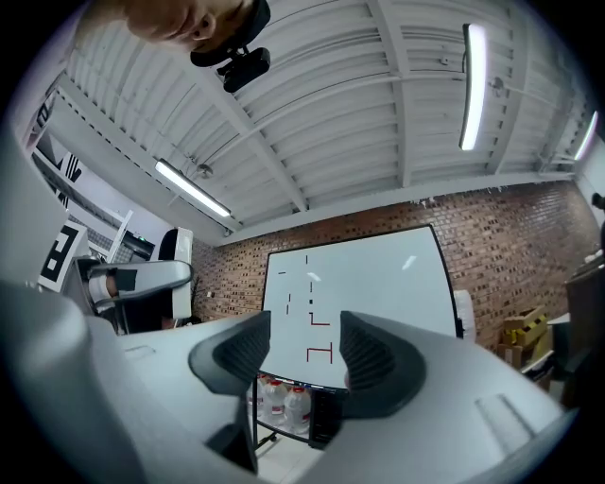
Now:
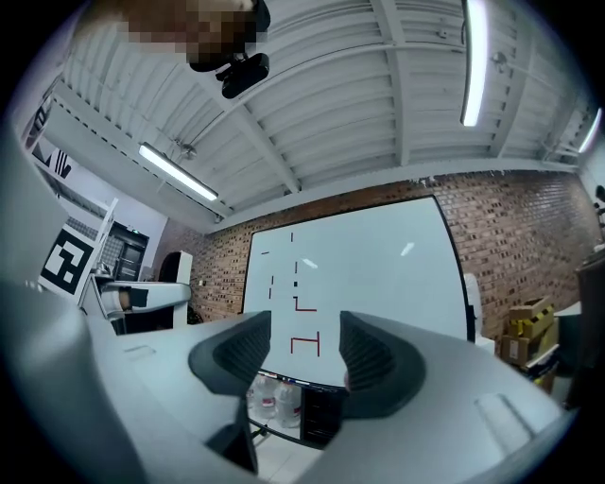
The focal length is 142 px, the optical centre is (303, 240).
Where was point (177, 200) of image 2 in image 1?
[188, 214]
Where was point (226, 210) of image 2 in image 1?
[235, 224]
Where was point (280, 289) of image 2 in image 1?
[296, 306]
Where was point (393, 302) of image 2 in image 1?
[394, 317]
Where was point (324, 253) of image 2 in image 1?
[336, 275]
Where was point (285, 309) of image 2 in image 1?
[302, 323]
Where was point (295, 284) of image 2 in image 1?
[310, 301]
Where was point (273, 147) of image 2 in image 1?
[284, 170]
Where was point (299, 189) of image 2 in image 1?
[307, 208]
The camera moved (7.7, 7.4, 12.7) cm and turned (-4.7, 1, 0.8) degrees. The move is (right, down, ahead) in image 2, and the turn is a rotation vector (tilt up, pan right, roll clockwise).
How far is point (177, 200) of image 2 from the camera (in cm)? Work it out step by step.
Same point in image 1: (188, 214)
Lens distortion: too large to triangulate
Depth by eye ≈ 212.9 cm
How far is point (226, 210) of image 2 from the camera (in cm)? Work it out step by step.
Same point in image 1: (235, 224)
Lens distortion: too large to triangulate
Depth by eye ≈ 272.3 cm
